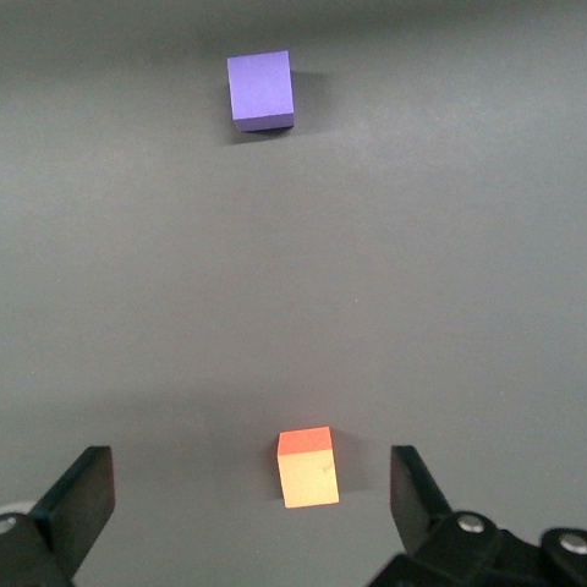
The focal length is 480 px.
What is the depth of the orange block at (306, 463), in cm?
51.7
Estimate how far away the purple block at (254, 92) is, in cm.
48.0
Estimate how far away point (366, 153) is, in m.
0.524
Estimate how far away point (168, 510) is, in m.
0.596
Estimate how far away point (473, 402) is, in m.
0.554
